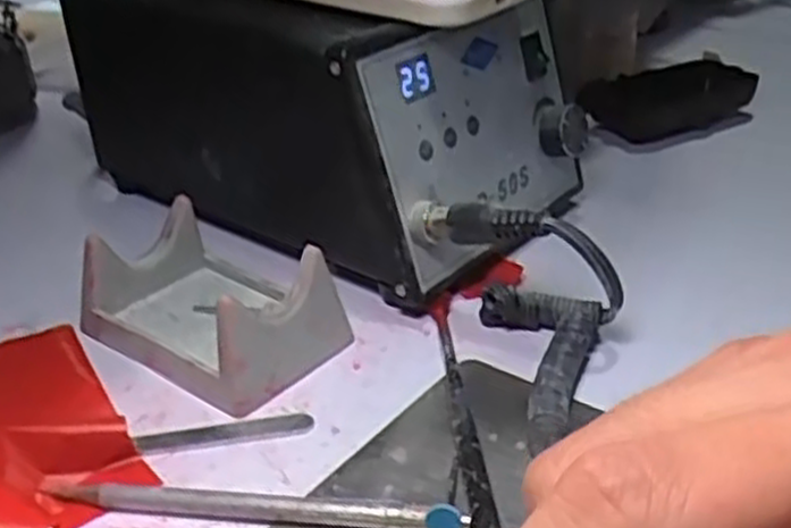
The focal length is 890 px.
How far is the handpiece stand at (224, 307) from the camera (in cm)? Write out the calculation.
Edge pixels: (89, 235), (321, 365)
True span ~ 10.8 cm
Span in pixels = sqrt((321 - 89)**2 + (365 - 235)**2) = 266 px
Depth = focal length * true span / span in pixels = 890 * 10.8 / 266 = 36.1 cm
